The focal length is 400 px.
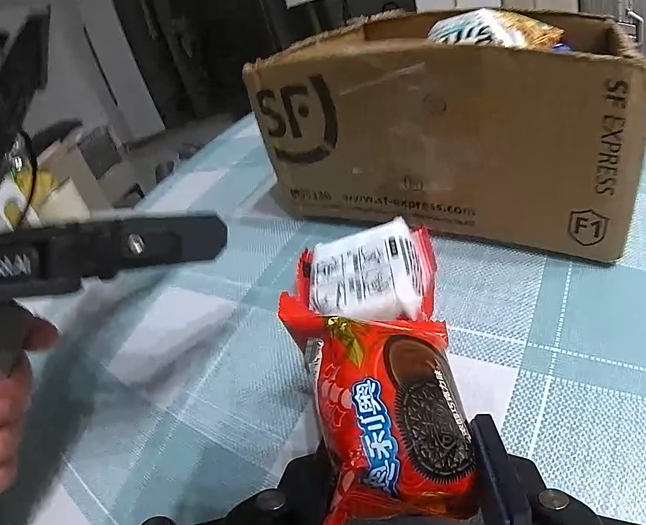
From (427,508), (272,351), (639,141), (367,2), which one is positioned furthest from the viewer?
(367,2)

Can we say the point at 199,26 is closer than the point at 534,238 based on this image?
No

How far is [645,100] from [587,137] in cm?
2.9

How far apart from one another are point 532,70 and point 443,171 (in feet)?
0.21

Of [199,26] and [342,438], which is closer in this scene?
[342,438]

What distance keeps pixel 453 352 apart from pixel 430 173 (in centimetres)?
8.2

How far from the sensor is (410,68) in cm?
14.3

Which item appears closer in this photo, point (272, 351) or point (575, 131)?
point (575, 131)

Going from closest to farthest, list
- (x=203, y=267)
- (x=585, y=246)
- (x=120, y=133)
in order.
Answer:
1. (x=585, y=246)
2. (x=203, y=267)
3. (x=120, y=133)

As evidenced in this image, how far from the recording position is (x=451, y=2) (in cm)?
135.3

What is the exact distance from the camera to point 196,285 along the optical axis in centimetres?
25.8

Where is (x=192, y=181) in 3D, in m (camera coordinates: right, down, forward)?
(-0.147, -0.092, 0.417)

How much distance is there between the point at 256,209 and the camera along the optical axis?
0.31 meters

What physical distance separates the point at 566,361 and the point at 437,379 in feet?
0.23

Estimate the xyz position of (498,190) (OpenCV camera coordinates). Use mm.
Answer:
(75, -34, 160)

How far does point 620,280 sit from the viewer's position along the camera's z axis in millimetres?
150

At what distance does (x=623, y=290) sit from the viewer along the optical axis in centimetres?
14.5

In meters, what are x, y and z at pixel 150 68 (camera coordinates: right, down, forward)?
(-1.278, -1.392, 2.363)

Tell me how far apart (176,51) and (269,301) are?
2.60 m

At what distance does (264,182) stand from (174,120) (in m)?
2.75

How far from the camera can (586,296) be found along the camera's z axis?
0.493ft

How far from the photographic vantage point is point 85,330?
0.28 metres

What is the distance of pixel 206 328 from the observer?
0.22m
